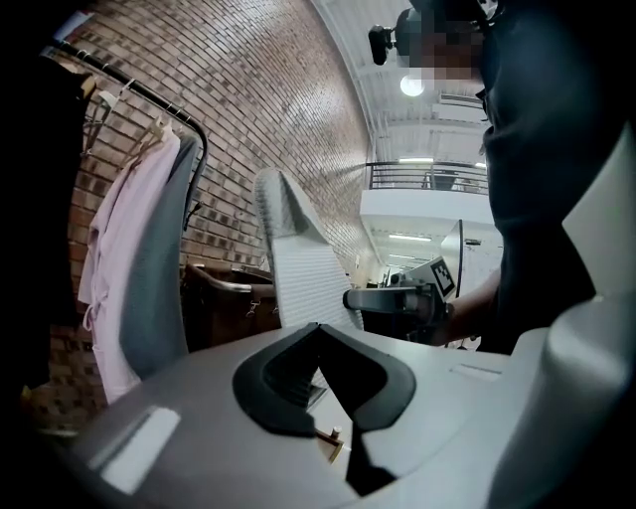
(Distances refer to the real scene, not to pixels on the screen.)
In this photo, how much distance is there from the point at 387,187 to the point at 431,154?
2330 millimetres

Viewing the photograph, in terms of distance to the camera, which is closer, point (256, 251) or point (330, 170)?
point (256, 251)

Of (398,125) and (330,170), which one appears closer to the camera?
(330,170)

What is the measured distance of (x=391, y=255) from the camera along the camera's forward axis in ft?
17.68

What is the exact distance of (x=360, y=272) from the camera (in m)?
3.88

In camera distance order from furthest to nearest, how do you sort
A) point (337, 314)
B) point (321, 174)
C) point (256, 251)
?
point (321, 174) → point (256, 251) → point (337, 314)

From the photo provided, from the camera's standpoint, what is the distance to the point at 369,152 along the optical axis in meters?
3.59

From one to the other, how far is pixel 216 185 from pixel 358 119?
3.70 meters

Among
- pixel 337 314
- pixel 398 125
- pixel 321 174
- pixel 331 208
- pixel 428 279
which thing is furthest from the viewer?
pixel 398 125

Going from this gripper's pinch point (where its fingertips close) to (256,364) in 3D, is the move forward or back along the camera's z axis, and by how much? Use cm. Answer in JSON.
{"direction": "back", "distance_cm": 5.5}

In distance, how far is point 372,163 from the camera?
10.910 feet

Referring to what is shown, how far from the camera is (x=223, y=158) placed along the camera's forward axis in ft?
2.08

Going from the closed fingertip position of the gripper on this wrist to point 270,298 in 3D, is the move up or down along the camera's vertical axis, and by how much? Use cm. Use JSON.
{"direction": "down", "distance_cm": 9.8}

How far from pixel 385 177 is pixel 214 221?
12.124ft

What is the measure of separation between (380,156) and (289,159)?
4188 millimetres

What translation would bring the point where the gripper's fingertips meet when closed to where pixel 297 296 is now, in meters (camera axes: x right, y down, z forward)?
(-0.028, -0.009, 0.038)

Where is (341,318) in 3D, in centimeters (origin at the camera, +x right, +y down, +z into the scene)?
(2.9, 7.9, 17.1)

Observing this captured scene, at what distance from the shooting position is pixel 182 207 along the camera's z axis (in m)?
0.22

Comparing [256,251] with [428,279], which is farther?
[256,251]

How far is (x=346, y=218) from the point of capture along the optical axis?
8.020 feet

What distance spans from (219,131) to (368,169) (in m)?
3.67

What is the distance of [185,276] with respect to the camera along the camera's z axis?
1.562ft

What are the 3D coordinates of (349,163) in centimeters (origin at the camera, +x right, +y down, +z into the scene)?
(54.2, -153.1, 231.8)

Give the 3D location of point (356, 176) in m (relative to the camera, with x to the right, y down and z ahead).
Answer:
(0.762, -1.510, 2.725)

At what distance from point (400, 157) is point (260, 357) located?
17.520 feet

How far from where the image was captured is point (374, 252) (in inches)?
214.90

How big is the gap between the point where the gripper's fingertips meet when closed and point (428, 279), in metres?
0.18
